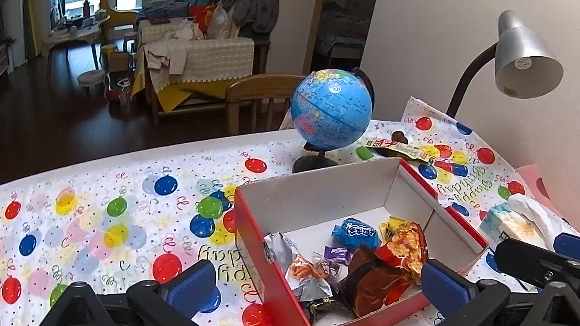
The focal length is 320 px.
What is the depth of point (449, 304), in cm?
10.5
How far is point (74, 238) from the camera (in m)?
0.386
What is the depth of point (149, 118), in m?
2.047
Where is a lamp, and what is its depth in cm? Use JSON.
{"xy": [526, 70], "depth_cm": 48.8}
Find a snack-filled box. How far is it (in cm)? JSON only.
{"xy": [301, 206], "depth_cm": 47.3}
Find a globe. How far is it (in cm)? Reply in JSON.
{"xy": [332, 102], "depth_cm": 48.2}
